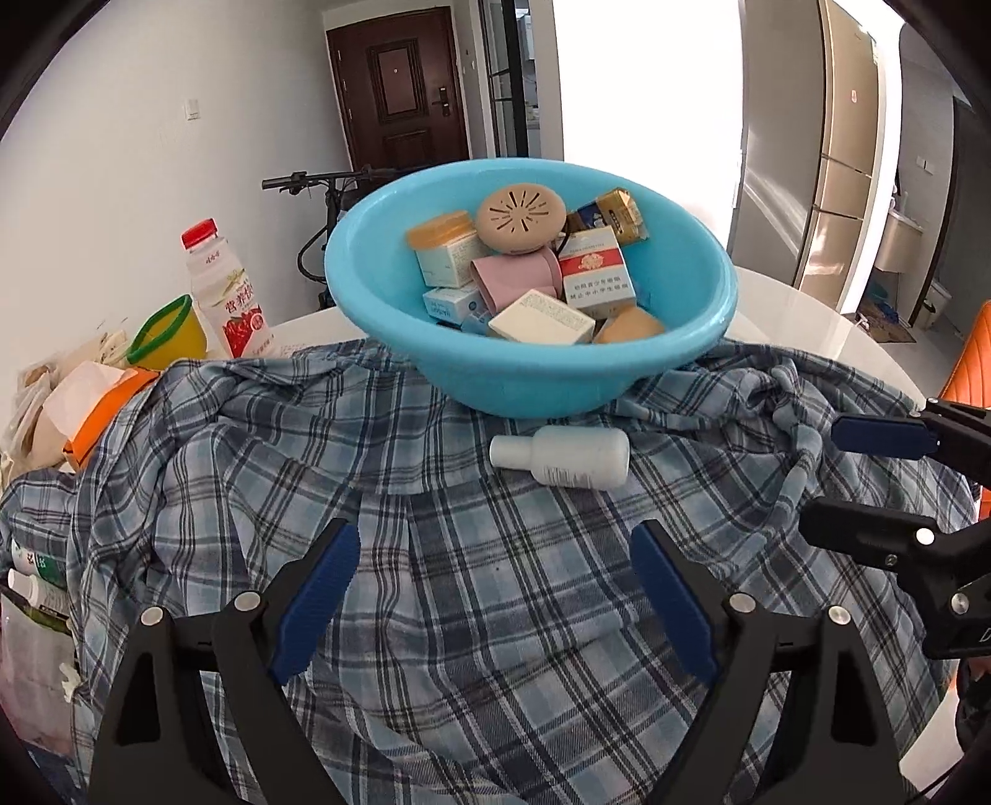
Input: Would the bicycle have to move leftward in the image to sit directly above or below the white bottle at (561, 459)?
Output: No.
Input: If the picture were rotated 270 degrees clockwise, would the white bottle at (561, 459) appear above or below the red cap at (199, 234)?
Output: Above.
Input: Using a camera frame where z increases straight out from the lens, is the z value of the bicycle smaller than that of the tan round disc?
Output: No.
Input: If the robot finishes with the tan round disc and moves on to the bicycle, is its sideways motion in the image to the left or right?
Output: Left.
